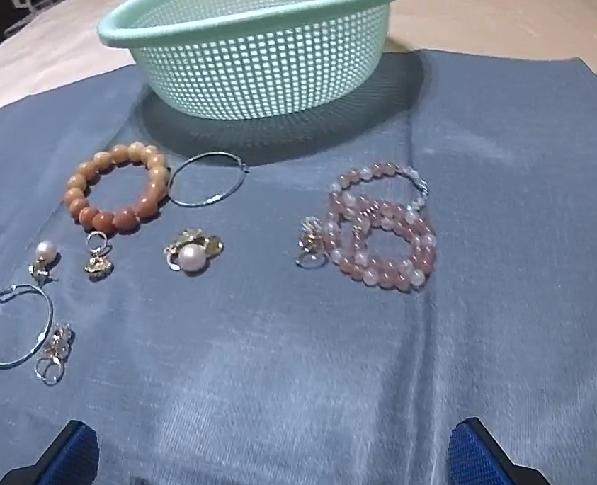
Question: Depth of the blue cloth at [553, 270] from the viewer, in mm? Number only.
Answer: 156

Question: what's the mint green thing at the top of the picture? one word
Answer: basket

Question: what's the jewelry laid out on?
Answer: It's lying on a blue-grey cloth.

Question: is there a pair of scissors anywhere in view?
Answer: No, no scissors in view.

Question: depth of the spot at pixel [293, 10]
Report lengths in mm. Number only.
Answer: 184

